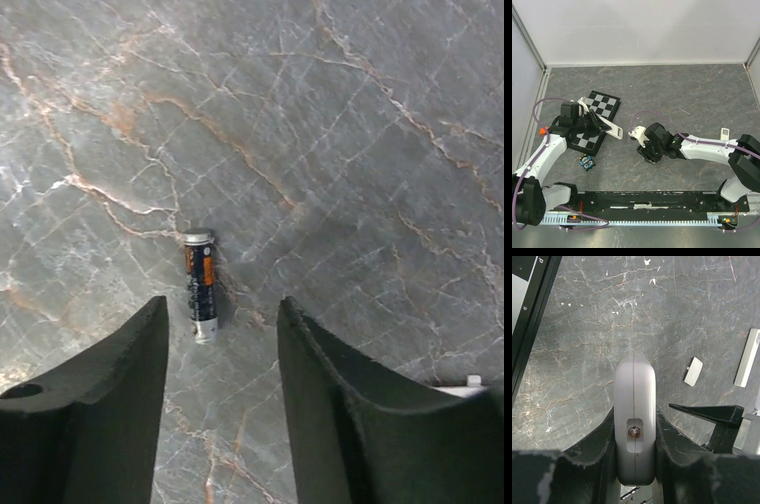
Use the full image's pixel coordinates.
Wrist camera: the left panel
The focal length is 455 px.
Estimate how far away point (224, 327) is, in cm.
17.5
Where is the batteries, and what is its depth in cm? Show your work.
Pixel: (202, 287)
Opposite edges: (198, 228), (203, 342)
Size in pixels = √((203 - 198)² + (342 - 228)²) = 114 px
Real size ≈ 4.4 cm
Depth = focal length · real size / size in pixels = 455 · 4.4 / 114 = 17.6 cm
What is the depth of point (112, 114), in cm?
15.6
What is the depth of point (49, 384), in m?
0.08
